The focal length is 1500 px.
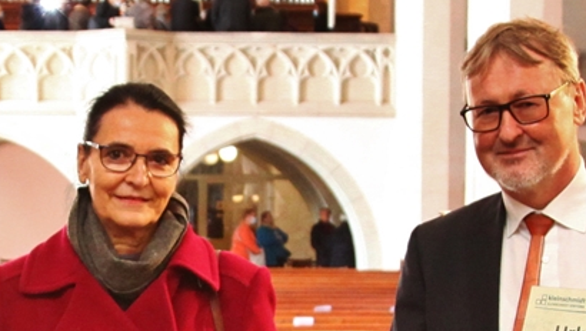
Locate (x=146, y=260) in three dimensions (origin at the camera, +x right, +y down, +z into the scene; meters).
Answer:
(-0.24, 0.16, 2.46)

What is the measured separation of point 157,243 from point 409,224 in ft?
54.2

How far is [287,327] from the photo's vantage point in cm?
1160

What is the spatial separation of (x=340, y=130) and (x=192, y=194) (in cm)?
398

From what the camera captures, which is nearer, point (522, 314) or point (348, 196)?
point (522, 314)

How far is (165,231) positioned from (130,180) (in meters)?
0.12

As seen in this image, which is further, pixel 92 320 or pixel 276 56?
pixel 276 56

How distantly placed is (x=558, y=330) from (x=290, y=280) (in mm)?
13486

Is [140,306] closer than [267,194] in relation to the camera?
Yes

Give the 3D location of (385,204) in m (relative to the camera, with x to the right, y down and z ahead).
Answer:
(1.22, 0.53, 20.16)

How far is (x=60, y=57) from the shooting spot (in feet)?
65.8

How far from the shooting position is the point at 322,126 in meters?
20.2

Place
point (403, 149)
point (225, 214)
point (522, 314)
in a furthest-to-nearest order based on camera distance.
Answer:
point (225, 214), point (403, 149), point (522, 314)

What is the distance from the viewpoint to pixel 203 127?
65.5ft

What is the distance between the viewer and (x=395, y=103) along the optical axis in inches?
795

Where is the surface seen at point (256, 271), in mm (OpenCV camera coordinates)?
(-63, 183, 2575)

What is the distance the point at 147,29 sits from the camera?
66.1ft

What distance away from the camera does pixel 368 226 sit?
20.2m

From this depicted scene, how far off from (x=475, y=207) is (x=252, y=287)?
0.40m

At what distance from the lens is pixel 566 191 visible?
245cm

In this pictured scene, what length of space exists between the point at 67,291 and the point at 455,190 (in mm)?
16728

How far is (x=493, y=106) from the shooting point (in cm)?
236

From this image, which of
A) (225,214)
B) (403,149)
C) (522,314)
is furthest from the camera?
(225,214)
